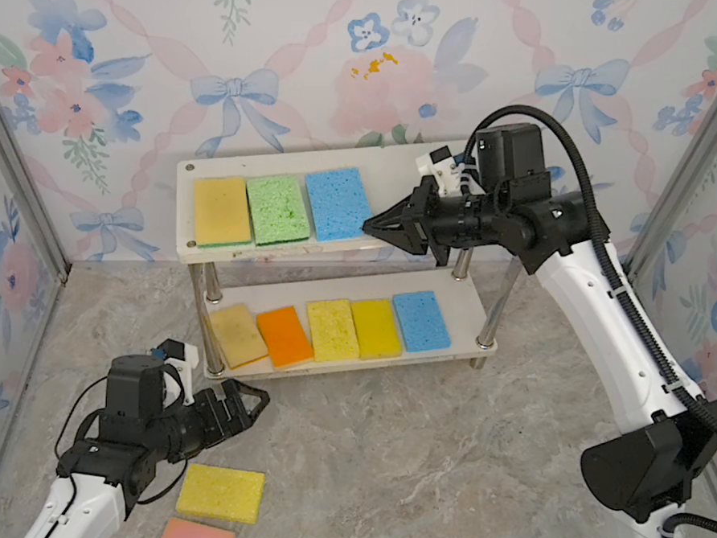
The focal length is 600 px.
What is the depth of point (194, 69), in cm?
95.1
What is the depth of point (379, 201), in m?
0.827
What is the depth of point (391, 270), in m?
1.231
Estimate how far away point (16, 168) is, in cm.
105.4
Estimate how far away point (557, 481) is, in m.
0.939
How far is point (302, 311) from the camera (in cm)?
106.5
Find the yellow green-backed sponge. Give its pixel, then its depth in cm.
(223, 210), 79.2 cm
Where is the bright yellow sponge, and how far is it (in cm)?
(374, 318), 104.5 cm
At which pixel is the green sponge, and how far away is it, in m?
(277, 203), 0.795 m
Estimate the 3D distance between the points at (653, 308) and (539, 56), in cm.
58.4
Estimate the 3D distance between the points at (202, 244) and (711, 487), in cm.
87.3
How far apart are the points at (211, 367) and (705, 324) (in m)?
0.861
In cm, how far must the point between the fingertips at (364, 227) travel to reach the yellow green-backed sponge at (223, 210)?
18.8
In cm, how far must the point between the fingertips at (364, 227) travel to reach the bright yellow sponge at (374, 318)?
29.6
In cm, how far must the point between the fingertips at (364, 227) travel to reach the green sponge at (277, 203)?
12.0
